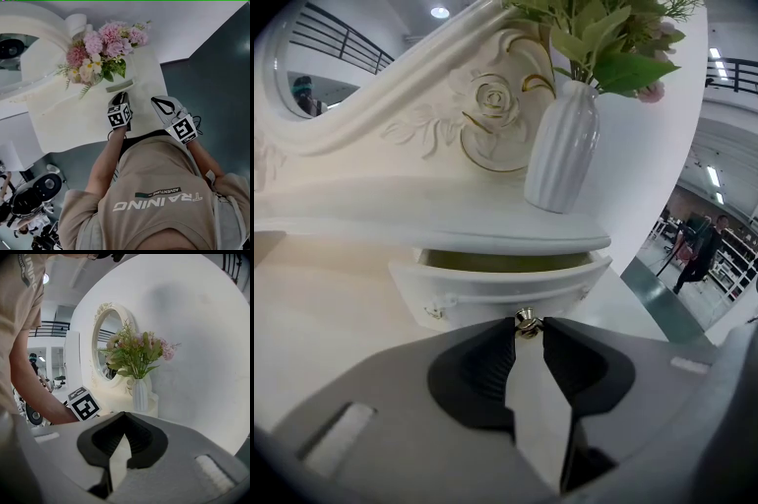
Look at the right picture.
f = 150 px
Question: Can you estimate how far pixel [553, 198] is from the ribbed vase located at [559, 148] in meters?
Answer: 0.05

Question: Estimate the camera's range to the ribbed vase located at [559, 148]. Answer in meters.
Answer: 0.11

Question: Find the depth of pixel [553, 198]. Answer in meters.
Answer: 0.13

